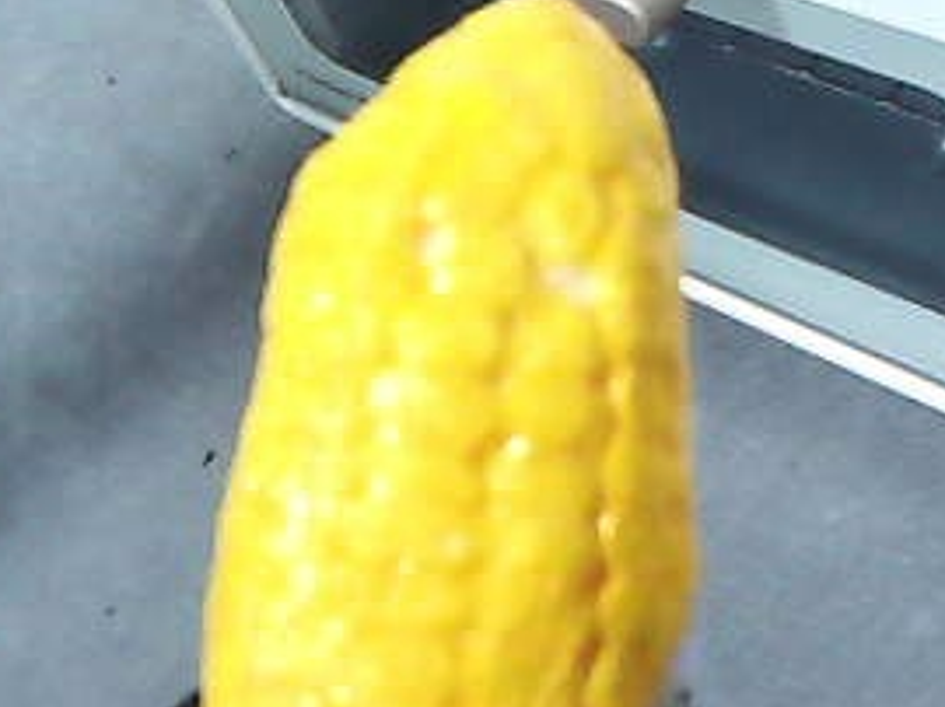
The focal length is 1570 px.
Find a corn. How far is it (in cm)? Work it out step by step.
Location: (456, 523)
Endpoints: (206, 621), (671, 656)
Apparent span = √((671 - 206)² + (656 - 621)²) = 466 px
Real span ≈ 3.3 cm
Distance from the camera = focal length · real span / apparent span = 1570 · 3.3 / 466 = 11.1 cm
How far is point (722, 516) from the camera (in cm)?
44.6
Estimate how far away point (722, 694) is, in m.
0.421
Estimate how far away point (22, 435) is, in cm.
54.2
